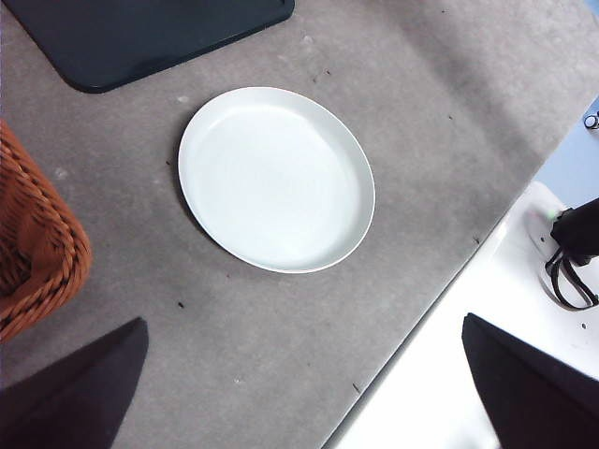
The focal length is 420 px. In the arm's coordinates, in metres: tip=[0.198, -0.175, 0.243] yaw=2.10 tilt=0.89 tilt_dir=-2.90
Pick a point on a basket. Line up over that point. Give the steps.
Basket: at (37, 253)
Where the gripper would land: (209, 400)
Offset right in the image ≈ -0.122 m
Offset up in the image ≈ 0.081 m
Image right, in the arm's axes = (cos(yaw), sin(yaw)) = (cos(2.10), sin(2.10)) = (-0.505, 0.863)
Image up, in the arm's axes = (-sin(yaw), cos(yaw)) = (-0.863, -0.505)
Move = offset right × image right + offset up × image up = -0.122 × (-0.505, 0.863) + 0.081 × (-0.863, -0.505) = (-0.008, -0.146) m
Target = tip + move = (0.198, -0.175) + (-0.008, -0.146) = (0.190, -0.321) m
Length of the move = √((-0.008)² + (-0.146)²) = 0.146 m
Lined up to begin with (within 0.02 m)? 0.146 ≥ 0.02, so no
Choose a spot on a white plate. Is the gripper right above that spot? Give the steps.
White plate: at (276, 179)
Where the gripper would land: (209, 400)
Offset right in the image ≈ 0.041 m
Offset up in the image ≈ 0.193 m
Image right, in the arm's axes = (cos(yaw), sin(yaw)) = (cos(2.10), sin(2.10)) = (-0.505, 0.863)
Image up, in the arm's axes = (-sin(yaw), cos(yaw)) = (-0.863, -0.505)
Move = offset right × image right + offset up × image up = 0.041 × (-0.505, 0.863) + 0.193 × (-0.863, -0.505) = (-0.187, -0.062) m
Target = tip + move = (0.198, -0.175) + (-0.187, -0.062) = (0.011, -0.237) m
Length of the move = √((-0.187)² + (-0.062)²) = 0.197 m
Lined up (within 0.02 m)? 0.197 ≥ 0.02, so no
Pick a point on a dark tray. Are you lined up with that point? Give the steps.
Dark tray: at (141, 38)
Where the gripper would land: (209, 400)
Offset right in the image ≈ -0.096 m
Offset up in the image ≈ 0.307 m
Image right, in the arm's axes = (cos(yaw), sin(yaw)) = (cos(2.10), sin(2.10)) = (-0.505, 0.863)
Image up, in the arm's axes = (-sin(yaw), cos(yaw)) = (-0.863, -0.505)
Move = offset right × image right + offset up × image up = -0.096 × (-0.505, 0.863) + 0.307 × (-0.863, -0.505) = (-0.216, -0.238) m
Target = tip + move = (0.198, -0.175) + (-0.216, -0.238) = (-0.018, -0.413) m
Length of the move = √((-0.216)² + (-0.238)²) = 0.321 m
Lined up (within 0.02 m)? 0.321 ≥ 0.02, so no
